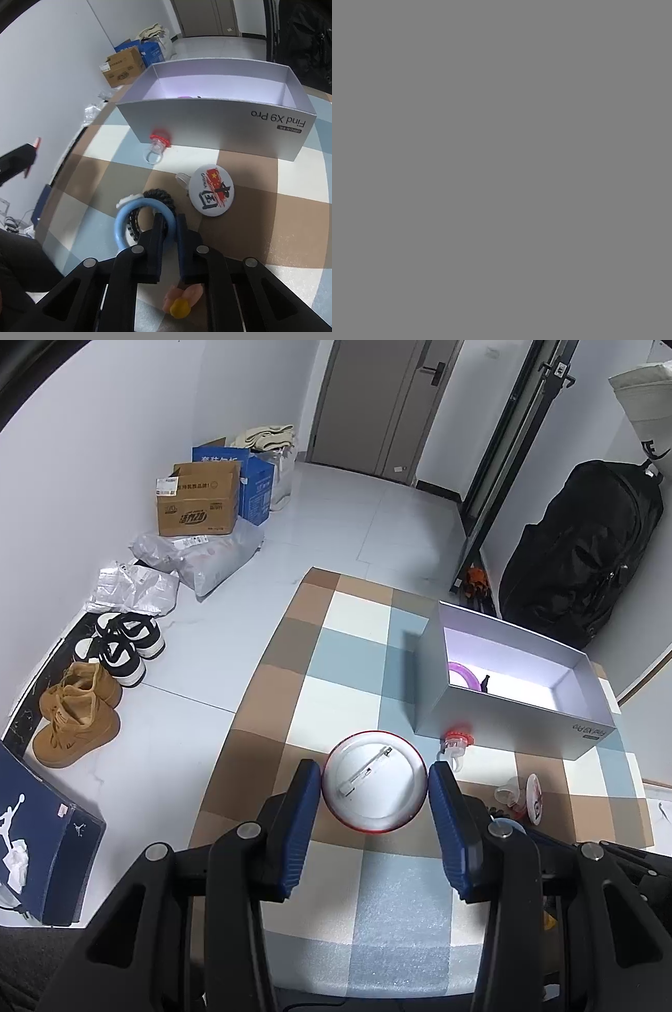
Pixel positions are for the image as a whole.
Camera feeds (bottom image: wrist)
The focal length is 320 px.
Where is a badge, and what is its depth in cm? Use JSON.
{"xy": [373, 785], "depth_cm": 12.0}
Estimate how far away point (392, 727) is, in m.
0.24
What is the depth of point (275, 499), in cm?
125.0
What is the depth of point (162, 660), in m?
0.69
